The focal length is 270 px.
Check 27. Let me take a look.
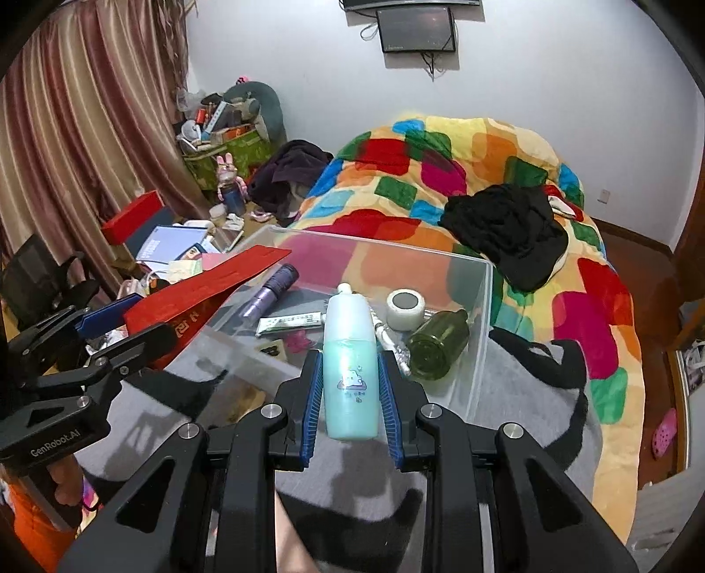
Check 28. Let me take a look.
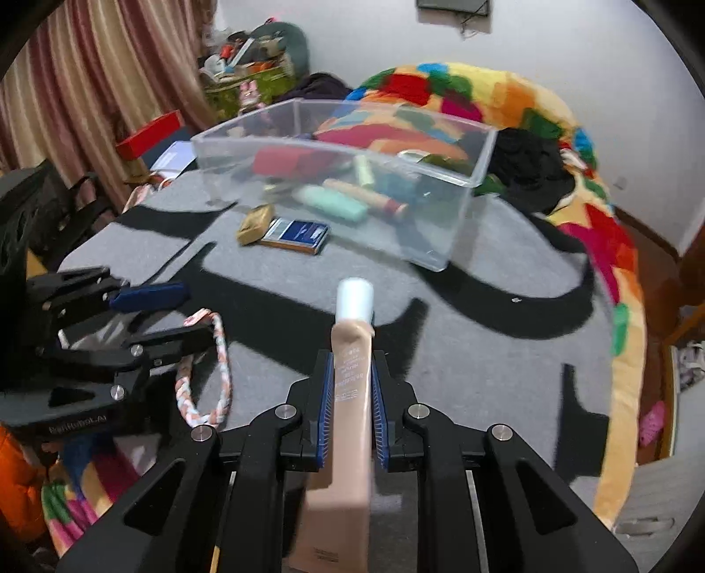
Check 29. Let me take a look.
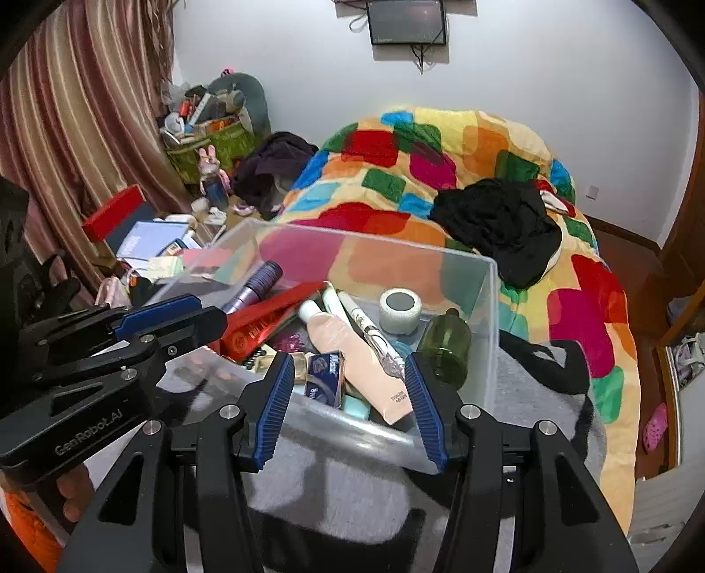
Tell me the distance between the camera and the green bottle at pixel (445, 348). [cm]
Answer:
Approx. 16.5 cm.
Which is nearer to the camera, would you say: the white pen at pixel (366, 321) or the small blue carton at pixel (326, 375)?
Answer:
The small blue carton.
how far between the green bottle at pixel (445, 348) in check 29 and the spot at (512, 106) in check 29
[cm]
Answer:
Approx. 161.5 cm.
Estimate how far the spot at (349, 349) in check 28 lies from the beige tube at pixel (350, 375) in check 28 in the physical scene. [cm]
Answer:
Approx. 1.3 cm.
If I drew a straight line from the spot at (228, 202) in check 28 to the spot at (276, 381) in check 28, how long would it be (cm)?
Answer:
Approx. 20.3 cm.
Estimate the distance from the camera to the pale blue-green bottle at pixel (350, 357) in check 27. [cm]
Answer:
Approx. 11.2 cm.
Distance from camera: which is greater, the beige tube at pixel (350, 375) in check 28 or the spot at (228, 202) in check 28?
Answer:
The spot at (228, 202) in check 28.
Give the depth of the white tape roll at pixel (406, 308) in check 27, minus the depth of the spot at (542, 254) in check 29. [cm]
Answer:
-18.9 cm.
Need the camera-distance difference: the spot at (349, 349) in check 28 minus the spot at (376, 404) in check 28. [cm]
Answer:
Approx. 3.6 cm.
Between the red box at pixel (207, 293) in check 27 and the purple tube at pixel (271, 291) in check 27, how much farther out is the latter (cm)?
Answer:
Approx. 14.9 cm.
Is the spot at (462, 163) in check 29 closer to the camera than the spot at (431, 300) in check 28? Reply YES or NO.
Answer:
NO.
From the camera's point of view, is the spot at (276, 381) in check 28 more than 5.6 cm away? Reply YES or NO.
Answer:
YES.
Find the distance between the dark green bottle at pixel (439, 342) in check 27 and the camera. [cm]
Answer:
Approx. 18.4 cm.
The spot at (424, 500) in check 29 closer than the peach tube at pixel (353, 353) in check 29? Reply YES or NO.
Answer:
YES.
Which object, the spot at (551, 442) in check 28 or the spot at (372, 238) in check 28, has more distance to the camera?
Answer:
The spot at (372, 238) in check 28.
